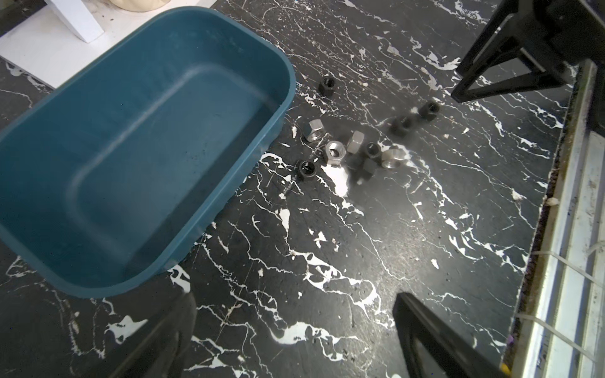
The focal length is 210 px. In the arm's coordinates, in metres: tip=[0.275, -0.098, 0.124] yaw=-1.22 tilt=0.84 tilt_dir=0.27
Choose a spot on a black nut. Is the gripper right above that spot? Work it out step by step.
Black nut: at (328, 82)
Going straight down, the gripper lands at: (285, 286)
Gap right in the image ≈ 0.052 m
Gap up in the image ≈ 0.229 m
Image right, in the arm's axes = (cos(yaw), sin(yaw)) = (cos(-1.22), sin(-1.22)) = (0.344, -0.939)
Image up, in the arm's axes = (-sin(yaw), cos(yaw)) = (0.939, 0.344)
Move = gap right × image right + gap up × image up = 0.052 × (0.344, -0.939) + 0.229 × (0.939, 0.344) = (0.233, 0.030) m
Target = tip + move = (0.275, -0.098) + (0.233, 0.030) = (0.508, -0.068) m
Length of the move = √(0.233² + 0.030²) = 0.235 m
Lined up (within 0.02 m)? 0.235 ≥ 0.02, so no
